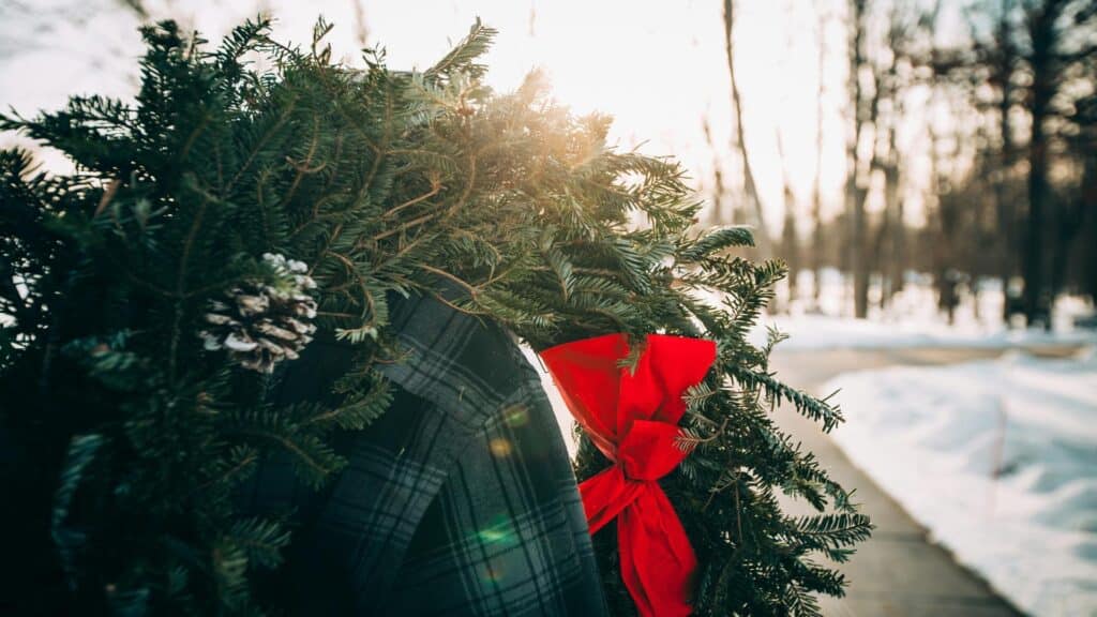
Q1. Does the ribbon tail at [656, 556] surpass 100 mm in width? (yes/no)
A1. No

Q2. For my lab report, what is the width of the frosted pinecone at [264, 317]? No need to be exact.
A2. 68 mm

Q3. I'd like to know the width of the ribbon loop at [649, 450]. No need to be exact.
A3. 48 mm

